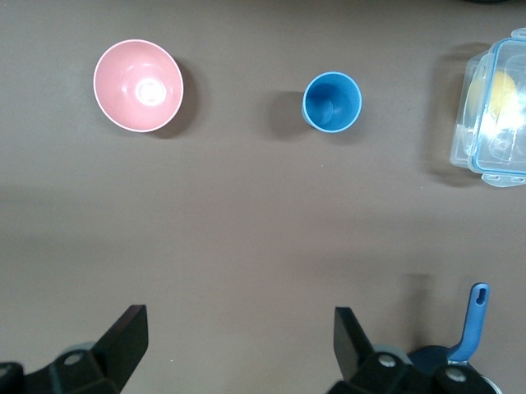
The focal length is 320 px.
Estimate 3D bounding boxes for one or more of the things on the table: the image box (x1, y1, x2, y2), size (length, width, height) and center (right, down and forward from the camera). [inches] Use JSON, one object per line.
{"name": "pink bowl", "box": [94, 39, 183, 132], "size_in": [5.2, 5.1, 2.0], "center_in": [-7.6, -6.9, 20.2]}
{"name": "blue cup", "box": [302, 71, 362, 133], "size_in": [3.2, 2.8, 3.8], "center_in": [4.1, -5.7, 19.9]}

